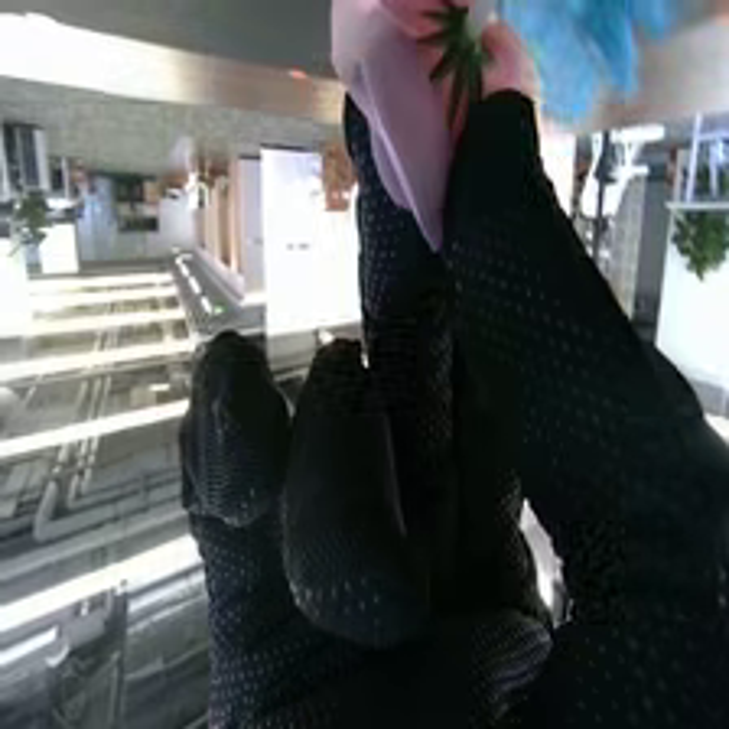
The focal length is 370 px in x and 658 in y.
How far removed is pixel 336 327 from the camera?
14.273ft

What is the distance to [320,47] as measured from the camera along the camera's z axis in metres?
0.240

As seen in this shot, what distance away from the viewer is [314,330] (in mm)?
4382

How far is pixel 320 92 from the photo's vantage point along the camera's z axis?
1.018ft

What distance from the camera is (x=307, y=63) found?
0.261 m

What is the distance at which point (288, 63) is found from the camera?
0.259m
